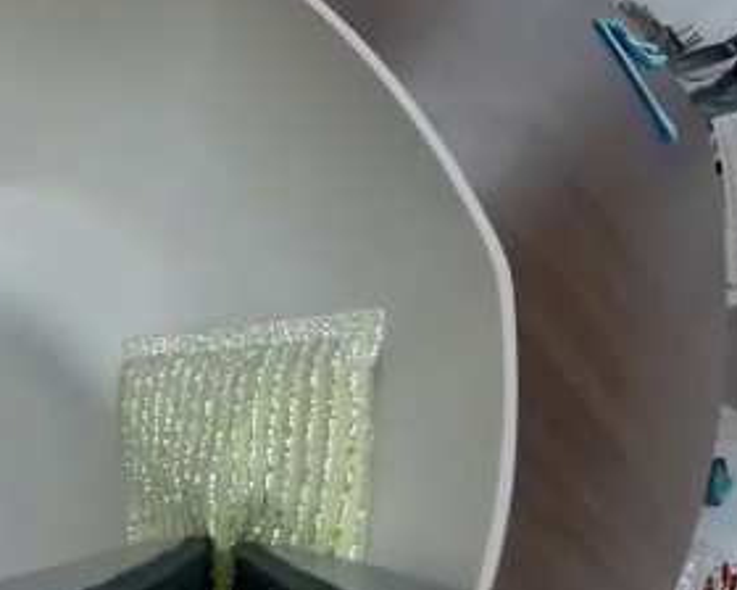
If I'm looking through this camera, how far away is the spot at pixel 75,333, in centimeters? Round it. Don't use digits.
=> Twelve centimetres.
What is the depth value of the spot at pixel 43,117, in centimeters? Round it. Don't use digits.
=> Eleven centimetres.
Depth of the spot at pixel 256,17 from the viewer, in centimeters? Round it. Don't use digits.
=> Ten centimetres.
Depth-wise, the spot at pixel 425,259 or the spot at pixel 319,40: which comes first?
=> The spot at pixel 319,40.
